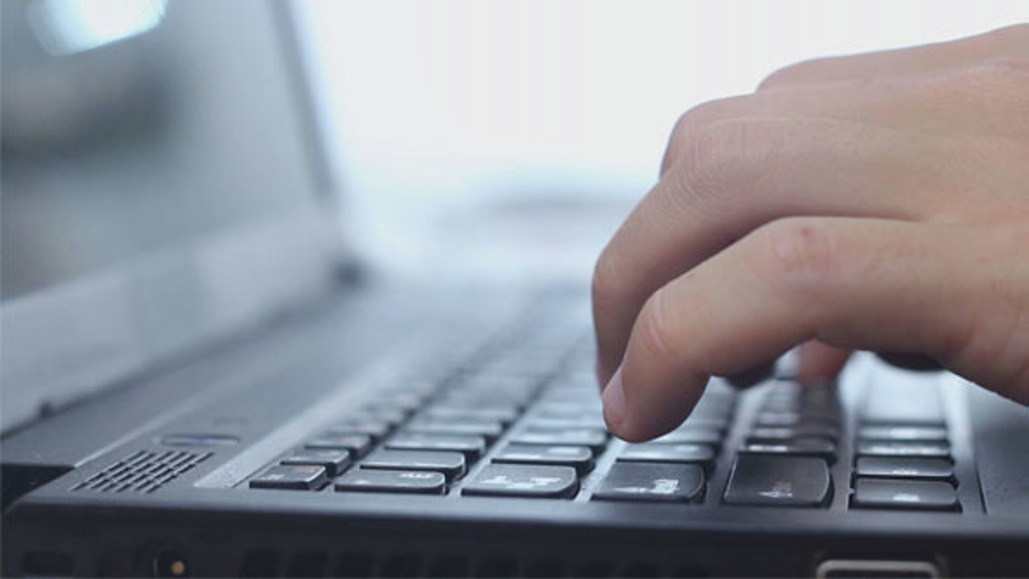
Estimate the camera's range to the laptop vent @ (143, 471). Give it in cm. 27.8 cm.
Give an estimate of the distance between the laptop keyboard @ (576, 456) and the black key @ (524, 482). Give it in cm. 1.7 cm.
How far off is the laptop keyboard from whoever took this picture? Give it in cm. 27.6 cm.
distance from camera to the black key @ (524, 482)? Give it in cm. 26.1 cm.
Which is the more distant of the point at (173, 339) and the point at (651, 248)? The point at (173, 339).
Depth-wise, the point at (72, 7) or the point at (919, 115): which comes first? The point at (919, 115).
